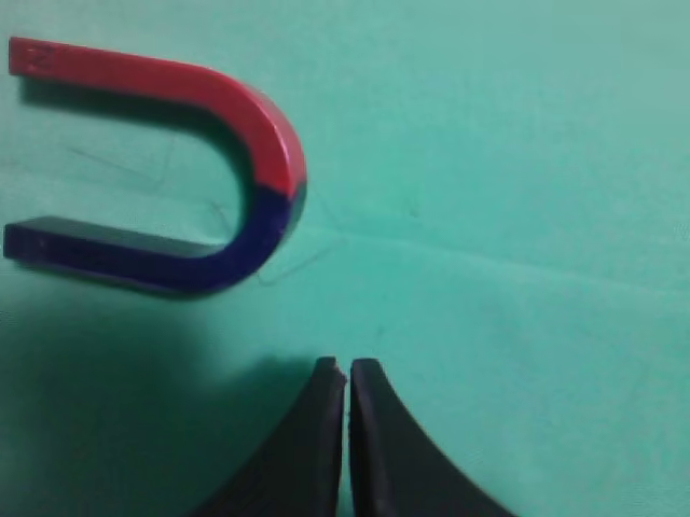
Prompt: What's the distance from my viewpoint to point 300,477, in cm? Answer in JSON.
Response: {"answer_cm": 7.0}

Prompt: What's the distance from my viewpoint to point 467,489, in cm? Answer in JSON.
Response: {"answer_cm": 6.9}

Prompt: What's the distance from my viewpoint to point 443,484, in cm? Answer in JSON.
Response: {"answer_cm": 7.1}

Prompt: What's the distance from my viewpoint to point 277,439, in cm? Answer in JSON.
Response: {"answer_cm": 8.1}

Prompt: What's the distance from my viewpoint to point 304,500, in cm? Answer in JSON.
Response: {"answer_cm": 6.5}

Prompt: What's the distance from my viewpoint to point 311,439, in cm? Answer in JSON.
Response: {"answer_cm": 8.0}

